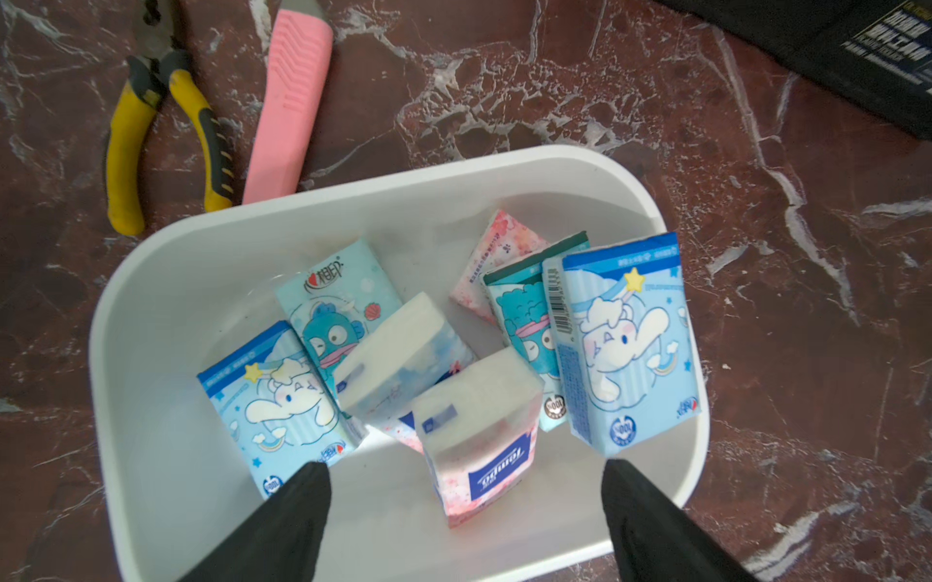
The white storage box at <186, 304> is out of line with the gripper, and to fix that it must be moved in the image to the right.
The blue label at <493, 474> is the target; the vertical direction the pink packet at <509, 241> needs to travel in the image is down.
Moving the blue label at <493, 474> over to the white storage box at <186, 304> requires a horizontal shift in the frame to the left.
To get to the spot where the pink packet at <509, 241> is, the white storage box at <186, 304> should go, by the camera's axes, 6.2 inches to the right, 1.2 inches up and 0.7 inches forward.
